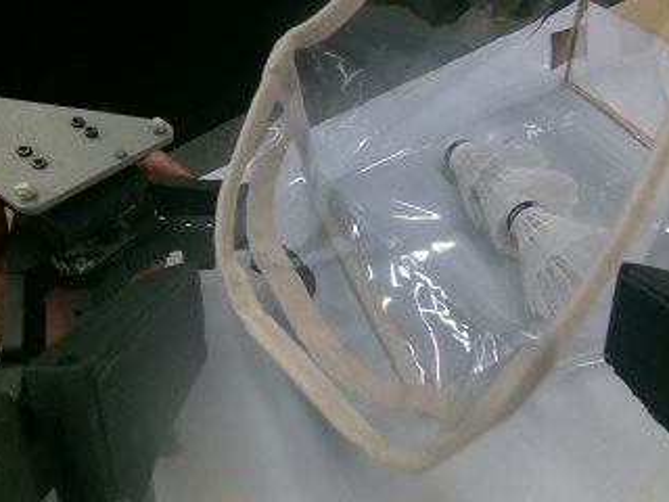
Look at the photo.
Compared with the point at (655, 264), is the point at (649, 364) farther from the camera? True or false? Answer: false
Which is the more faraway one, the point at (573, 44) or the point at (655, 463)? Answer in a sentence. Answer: Between the point at (573, 44) and the point at (655, 463), the one lying at greater depth is the point at (573, 44).
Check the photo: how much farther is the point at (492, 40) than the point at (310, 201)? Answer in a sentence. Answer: Relative to the camera, the point at (492, 40) is deeper than the point at (310, 201) by 58 millimetres.
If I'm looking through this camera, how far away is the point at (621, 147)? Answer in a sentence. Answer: Measured from the camera, the point at (621, 147) is 324 millimetres away.
